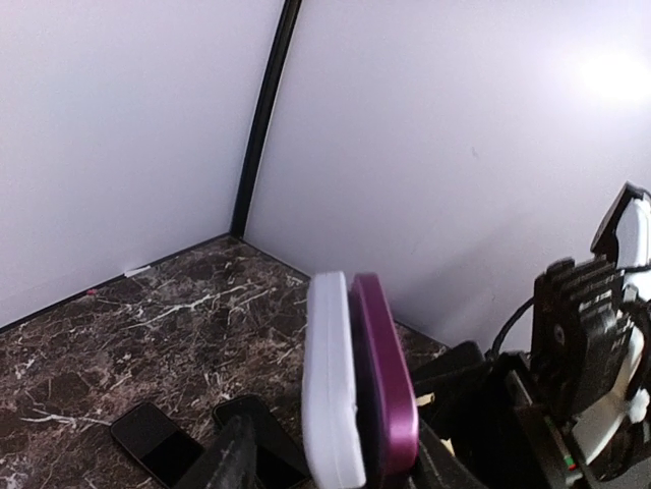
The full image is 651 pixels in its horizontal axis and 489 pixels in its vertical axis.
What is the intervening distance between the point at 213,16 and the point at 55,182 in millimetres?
421

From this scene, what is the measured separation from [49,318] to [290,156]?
642 millimetres

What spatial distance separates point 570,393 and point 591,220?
0.667 m

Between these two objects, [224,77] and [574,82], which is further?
[224,77]

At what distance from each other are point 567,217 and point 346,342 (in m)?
0.704

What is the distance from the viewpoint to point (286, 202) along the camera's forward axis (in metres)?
0.886

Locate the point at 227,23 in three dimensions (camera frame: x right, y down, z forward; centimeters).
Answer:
(-18.4, -45.2, 59.8)

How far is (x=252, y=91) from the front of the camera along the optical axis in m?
0.773

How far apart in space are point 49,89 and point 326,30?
59.9 cm

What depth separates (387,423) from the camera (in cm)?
6.5

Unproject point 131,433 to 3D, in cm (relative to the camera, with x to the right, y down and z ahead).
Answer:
(-22.9, 23.0, 34.5)

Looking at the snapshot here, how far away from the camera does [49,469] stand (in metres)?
0.261

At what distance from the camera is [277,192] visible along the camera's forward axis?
0.891 m

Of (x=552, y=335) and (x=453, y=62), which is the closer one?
(x=552, y=335)

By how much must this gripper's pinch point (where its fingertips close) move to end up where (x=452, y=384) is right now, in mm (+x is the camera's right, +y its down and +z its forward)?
(63, 14, 61)

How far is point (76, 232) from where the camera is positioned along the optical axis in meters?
0.506

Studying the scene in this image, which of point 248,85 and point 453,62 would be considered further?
point 248,85

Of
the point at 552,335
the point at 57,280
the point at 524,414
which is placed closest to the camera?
the point at 552,335

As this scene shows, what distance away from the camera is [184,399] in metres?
0.430

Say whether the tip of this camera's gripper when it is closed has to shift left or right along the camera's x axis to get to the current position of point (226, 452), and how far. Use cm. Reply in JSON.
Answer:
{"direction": "left", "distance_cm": 2.3}

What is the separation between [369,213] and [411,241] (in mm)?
114

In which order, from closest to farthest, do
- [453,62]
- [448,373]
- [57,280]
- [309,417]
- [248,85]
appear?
[309,417], [448,373], [57,280], [453,62], [248,85]

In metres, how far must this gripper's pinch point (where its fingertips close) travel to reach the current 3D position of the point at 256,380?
0.449

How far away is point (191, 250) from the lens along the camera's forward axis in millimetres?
782

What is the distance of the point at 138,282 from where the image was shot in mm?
616

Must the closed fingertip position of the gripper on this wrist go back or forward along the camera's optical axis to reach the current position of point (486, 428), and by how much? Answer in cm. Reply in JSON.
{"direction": "forward", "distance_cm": 5.4}

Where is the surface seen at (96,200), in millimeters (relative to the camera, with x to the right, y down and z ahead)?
(-386, -80, 522)
